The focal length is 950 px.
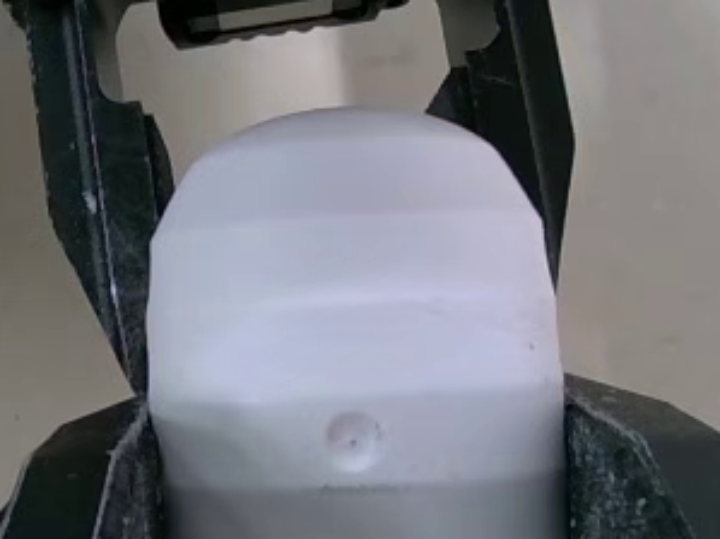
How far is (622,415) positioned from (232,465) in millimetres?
36

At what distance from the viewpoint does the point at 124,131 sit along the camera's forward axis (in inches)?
4.39

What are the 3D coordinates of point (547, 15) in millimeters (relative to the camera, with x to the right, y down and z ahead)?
(23, -31, 124)

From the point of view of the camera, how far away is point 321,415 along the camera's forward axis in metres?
0.085

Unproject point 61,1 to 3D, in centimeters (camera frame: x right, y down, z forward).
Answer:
(-3.7, -3.3, 11.8)

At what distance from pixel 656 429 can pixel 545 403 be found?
0.013m

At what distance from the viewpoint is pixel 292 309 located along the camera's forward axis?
0.292 feet

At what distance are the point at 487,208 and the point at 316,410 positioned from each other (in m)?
0.028

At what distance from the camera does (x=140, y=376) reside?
10.0 centimetres

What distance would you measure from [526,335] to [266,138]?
1.41 inches

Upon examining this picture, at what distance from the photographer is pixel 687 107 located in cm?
20.0

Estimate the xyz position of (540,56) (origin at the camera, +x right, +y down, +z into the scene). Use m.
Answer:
(0.022, -0.026, 0.122)

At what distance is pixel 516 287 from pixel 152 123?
0.050 m

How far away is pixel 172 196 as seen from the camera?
0.115 meters

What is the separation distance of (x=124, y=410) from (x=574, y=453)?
0.044m

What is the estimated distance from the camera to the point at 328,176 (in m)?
0.098

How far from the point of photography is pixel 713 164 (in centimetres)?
19.8

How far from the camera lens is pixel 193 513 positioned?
8.9 cm
